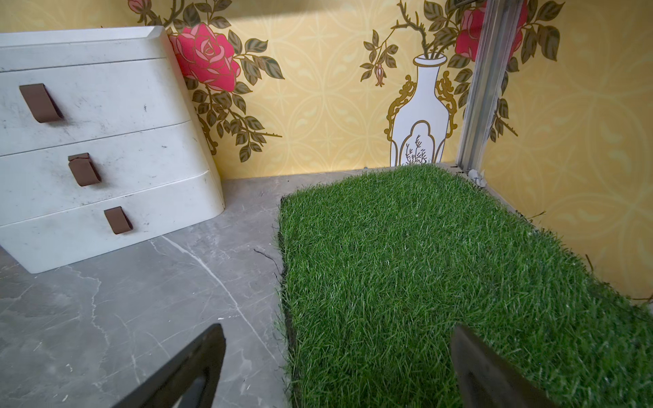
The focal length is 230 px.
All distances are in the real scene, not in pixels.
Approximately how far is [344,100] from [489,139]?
1.002 ft

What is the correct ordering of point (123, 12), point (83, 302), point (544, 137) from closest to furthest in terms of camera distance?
point (83, 302) < point (544, 137) < point (123, 12)

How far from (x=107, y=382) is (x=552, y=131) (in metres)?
0.598

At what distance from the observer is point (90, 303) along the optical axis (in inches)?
11.08

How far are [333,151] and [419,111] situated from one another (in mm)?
205

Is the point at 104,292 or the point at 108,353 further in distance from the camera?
the point at 104,292

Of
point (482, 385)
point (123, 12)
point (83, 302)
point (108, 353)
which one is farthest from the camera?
point (123, 12)

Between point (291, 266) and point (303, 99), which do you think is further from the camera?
point (303, 99)

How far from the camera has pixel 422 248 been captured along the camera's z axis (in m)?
0.301

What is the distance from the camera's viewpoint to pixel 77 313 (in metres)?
0.269

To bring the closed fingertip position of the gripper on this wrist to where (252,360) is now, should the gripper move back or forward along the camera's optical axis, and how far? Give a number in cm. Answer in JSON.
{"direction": "forward", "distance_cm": 12.7}

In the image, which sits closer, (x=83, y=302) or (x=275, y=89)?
(x=83, y=302)

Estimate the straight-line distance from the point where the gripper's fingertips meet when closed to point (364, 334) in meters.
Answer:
0.144

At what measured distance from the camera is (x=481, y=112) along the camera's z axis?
469 mm

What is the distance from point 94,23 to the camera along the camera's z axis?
392 millimetres

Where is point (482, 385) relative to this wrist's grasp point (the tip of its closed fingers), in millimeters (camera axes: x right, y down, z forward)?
(49, 5, -20)

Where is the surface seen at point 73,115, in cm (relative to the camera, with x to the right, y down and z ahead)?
(-32.3, -10.5, 28.5)

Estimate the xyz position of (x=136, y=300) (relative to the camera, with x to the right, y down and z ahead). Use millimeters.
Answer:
(-242, 109, 282)

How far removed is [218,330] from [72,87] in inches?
14.63

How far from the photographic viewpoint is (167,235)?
387 millimetres

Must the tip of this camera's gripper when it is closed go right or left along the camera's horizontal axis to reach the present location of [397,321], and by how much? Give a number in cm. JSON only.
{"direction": "right", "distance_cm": 6.3}

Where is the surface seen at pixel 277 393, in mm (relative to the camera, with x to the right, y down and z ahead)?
(-48, 153, 199)

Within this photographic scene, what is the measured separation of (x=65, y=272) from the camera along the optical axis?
328 mm

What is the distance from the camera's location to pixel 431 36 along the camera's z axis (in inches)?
17.19

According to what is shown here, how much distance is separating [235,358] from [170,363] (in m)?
0.186

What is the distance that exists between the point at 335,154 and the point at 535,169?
367 mm

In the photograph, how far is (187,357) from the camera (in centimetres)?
7.3
